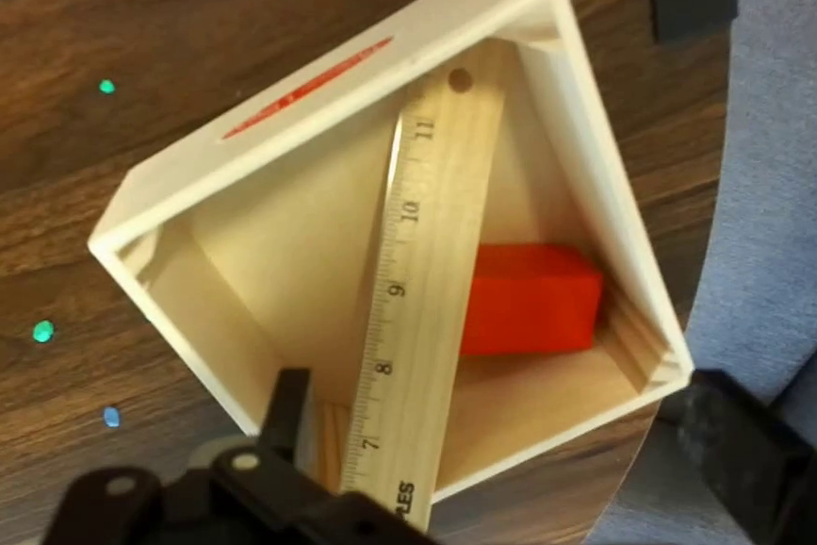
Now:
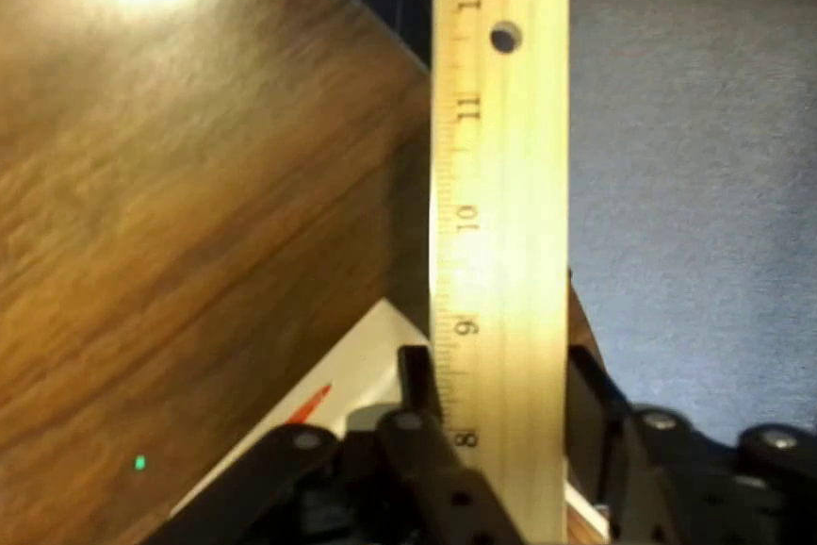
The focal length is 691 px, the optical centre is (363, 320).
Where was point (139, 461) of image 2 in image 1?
[107, 85]
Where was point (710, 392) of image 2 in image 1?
[715, 301]
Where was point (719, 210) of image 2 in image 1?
[805, 111]
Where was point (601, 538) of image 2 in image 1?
[664, 342]
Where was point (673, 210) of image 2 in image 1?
[758, 95]
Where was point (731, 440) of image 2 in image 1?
[713, 355]
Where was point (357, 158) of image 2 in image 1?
out of view
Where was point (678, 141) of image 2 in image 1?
[797, 16]
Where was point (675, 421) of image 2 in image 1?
on the gripper
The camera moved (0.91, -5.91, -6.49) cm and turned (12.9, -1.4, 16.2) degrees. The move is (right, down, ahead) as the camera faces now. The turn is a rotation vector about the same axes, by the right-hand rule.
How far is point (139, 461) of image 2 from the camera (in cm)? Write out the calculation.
Match in image 1: (107, 85)
Lens distortion: small
Without the rotation = (107, 85) rotated by (-12.9, 1.4, -16.2) degrees = (104, 321)
Disparity in y = 321 - 461 = -140 px
Pixels from centre = 321 - 320 = 1 px
Depth = (focal length * move down - pixels from centre * move ahead) / disparity = (691 * (-5.91) - 1 * (-6.49)) / (-140) = (-4083.81 - (-6.49)) / (-140) = -4077.32 / (-140) = 29.1 cm
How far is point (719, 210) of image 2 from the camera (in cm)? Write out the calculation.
Match in image 1: (805, 111)
Lens distortion: small
Without the rotation = (805, 111) rotated by (-12.9, 1.4, -16.2) degrees = (750, 158)
Disparity in y = 158 - 210 = -52 px
Pixels from centre = 158 - 320 = -162 px
Depth = (focal length * move down - pixels from centre * move ahead) / disparity = (691 * (-5.91) - (-162) * (-6.49)) / (-52) = (-4083.81 - 1051.38) / (-52) = -5135.19 / (-52) = 98.8 cm
